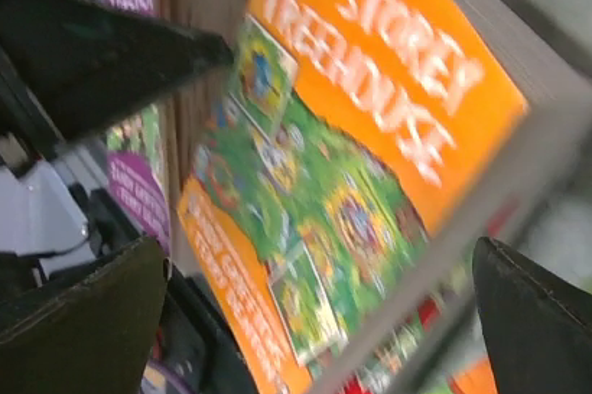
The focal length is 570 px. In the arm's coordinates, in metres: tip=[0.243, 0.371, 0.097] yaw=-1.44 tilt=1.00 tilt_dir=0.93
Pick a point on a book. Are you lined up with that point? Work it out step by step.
Book: pixel (394, 113)
Spot straight below the gripper: (409, 223)
Offset right in the image ≈ -0.009 m
Offset up in the image ≈ 0.032 m
Image right, in the arm's axes = (cos(yaw), sin(yaw)) = (cos(-1.44), sin(-1.44)) = (0.130, -0.991)
Image up, in the arm's axes = (-sin(yaw), cos(yaw)) = (0.991, 0.130)
Move = offset right × image right + offset up × image up = -0.009 × (0.130, -0.991) + 0.032 × (0.991, 0.130) = (0.031, 0.013) m
Goal = tip + move = (0.243, 0.371) + (0.031, 0.013) = (0.274, 0.384) m
Length of the move = √(0.031² + 0.013²) = 0.034 m
Lined up (within 0.02 m)? 0.034 ≥ 0.02, so no
